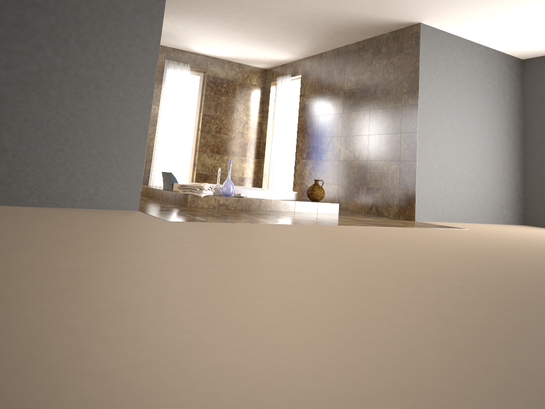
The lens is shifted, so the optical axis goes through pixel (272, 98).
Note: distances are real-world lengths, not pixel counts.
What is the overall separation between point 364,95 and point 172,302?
566 centimetres

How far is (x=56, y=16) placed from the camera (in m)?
3.63

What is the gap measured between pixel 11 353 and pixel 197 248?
1.35 meters

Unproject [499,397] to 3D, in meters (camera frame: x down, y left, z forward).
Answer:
(0.52, -0.40, 0.81)

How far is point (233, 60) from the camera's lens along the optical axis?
8.69m

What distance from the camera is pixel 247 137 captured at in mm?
8776

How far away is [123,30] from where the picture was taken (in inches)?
153

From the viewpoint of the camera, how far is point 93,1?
3.79 meters

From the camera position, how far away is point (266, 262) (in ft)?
6.32

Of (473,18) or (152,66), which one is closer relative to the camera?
(152,66)

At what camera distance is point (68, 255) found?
1.72 m

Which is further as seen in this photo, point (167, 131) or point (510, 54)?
point (167, 131)

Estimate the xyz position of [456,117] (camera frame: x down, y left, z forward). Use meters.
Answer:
(0.26, -2.45, 6.13)

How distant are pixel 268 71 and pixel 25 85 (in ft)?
19.5

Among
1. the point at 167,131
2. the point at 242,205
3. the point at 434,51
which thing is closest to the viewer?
the point at 242,205

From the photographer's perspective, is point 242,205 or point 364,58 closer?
point 242,205

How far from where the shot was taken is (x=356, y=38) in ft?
22.3

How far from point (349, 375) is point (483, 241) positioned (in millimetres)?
3294

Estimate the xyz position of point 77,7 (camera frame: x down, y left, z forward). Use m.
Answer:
(-0.74, 1.57, 3.72)

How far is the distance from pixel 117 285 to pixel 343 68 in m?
6.07

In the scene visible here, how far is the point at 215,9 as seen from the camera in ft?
20.0

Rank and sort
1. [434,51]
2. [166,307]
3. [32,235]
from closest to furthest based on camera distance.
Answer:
[166,307] → [32,235] → [434,51]

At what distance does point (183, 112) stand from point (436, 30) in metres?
4.41
